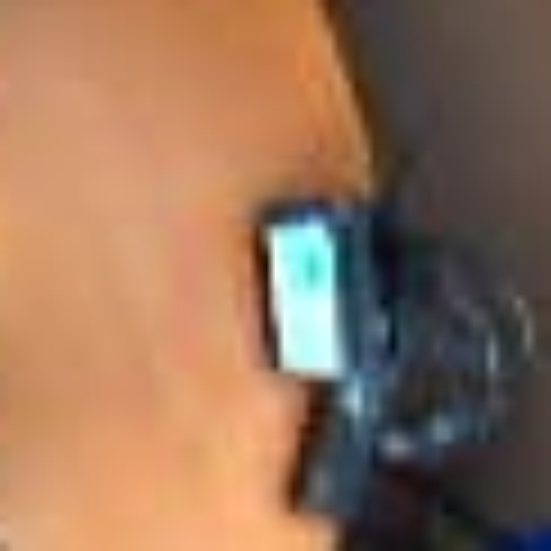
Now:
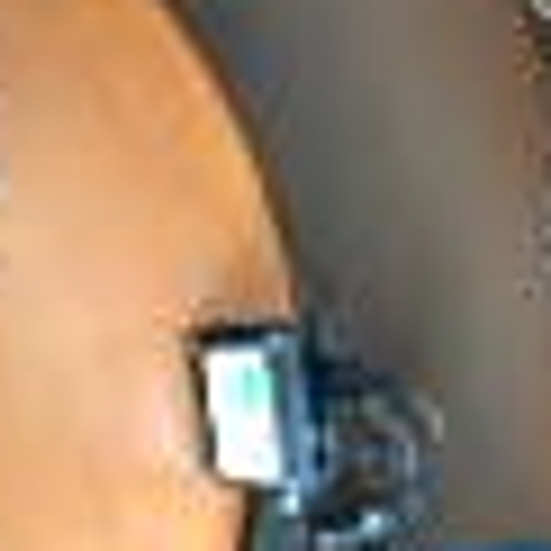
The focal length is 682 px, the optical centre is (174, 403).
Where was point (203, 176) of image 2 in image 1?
[277, 50]
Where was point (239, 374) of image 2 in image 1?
[303, 253]
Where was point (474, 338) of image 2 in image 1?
out of view
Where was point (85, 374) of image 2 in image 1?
[133, 238]
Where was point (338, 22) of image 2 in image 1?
out of view
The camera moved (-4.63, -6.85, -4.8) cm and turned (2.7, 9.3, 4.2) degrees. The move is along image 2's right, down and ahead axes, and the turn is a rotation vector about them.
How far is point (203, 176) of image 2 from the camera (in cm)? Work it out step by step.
Same point in image 1: (277, 50)
Lens distortion: too large to triangulate
Depth ≈ 60.4 cm
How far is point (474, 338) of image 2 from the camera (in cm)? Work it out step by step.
Same point in image 1: out of view, so can't triangulate
Depth ≈ 260.3 cm
